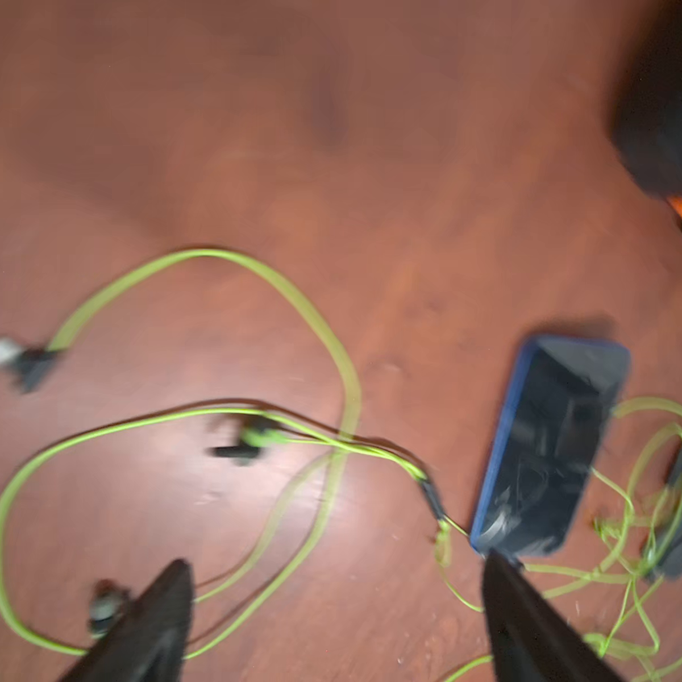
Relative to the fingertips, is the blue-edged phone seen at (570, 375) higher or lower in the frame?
higher

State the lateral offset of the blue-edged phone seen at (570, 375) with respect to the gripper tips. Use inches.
6 inches to the right

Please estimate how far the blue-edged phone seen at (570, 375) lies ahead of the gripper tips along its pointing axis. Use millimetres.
141 millimetres

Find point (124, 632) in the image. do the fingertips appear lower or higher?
higher

